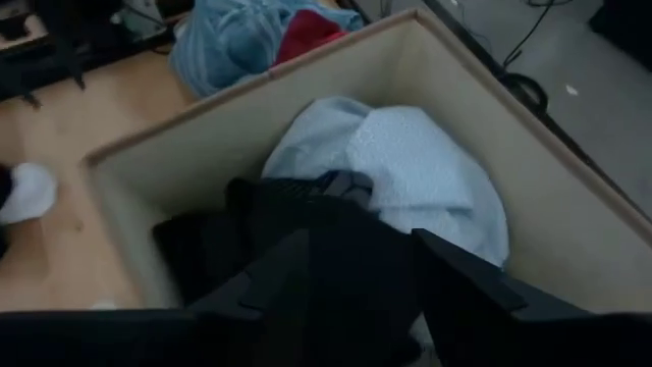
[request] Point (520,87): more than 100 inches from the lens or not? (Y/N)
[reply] N.
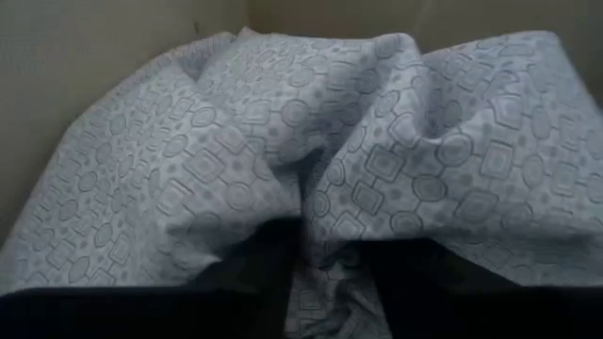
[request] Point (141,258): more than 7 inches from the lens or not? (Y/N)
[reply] N.
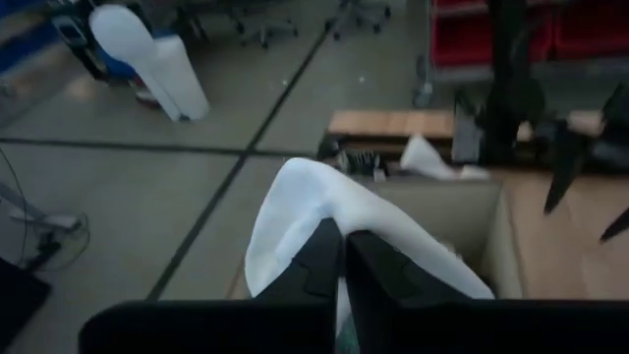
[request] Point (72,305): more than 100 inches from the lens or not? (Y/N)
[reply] N.
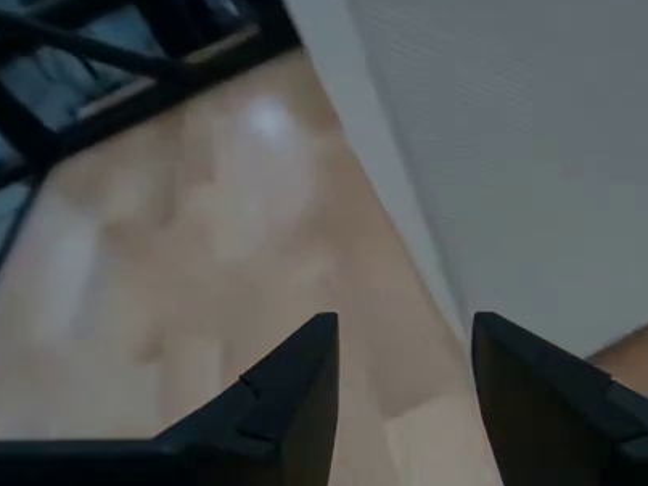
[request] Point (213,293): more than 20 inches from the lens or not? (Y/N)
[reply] N.
